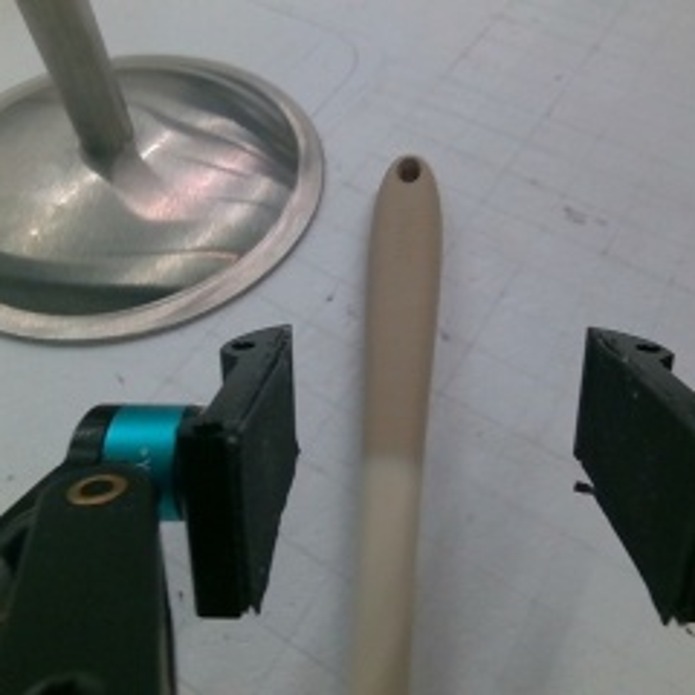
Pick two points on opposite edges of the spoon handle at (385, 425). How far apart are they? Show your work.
Actual size ≈ 1.8 cm
Edges: (362, 424), (426, 427)
Size in pixels = √((426 − 362)² + (427 − 424)²) = 64 px
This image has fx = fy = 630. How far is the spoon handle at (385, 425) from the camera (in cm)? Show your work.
Distance = focal length × actual size / size in pixels = 630 × 1.8 / 64 = 17.7 cm
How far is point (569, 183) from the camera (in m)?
0.237
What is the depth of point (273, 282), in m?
0.208
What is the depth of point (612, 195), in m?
0.234
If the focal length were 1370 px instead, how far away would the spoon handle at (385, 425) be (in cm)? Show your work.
Distance = focal length × actual size / size in pixels = 1370 × 1.8 / 64 = 38.5 cm
